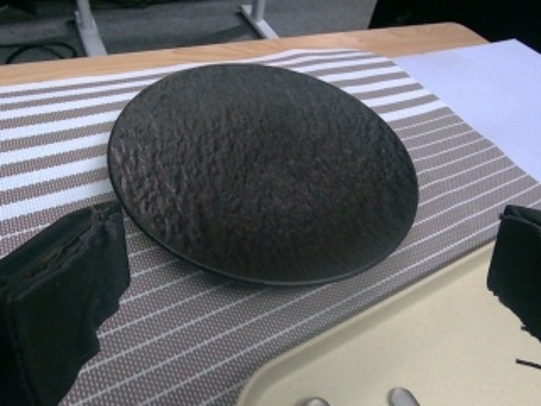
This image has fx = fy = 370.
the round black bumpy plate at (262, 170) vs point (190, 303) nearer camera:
point (190, 303)
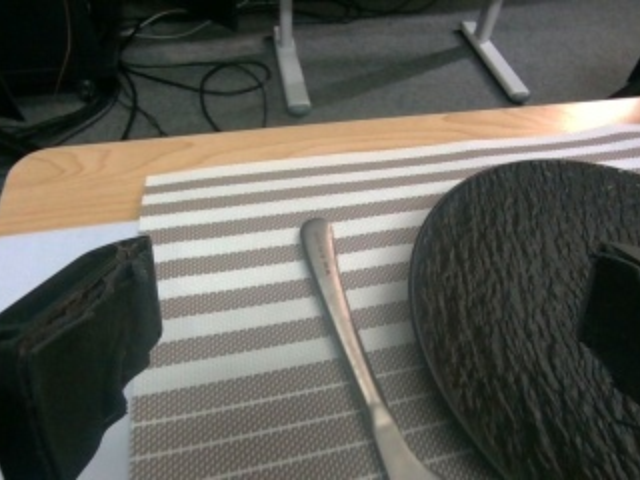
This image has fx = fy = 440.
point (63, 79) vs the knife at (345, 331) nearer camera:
the knife at (345, 331)
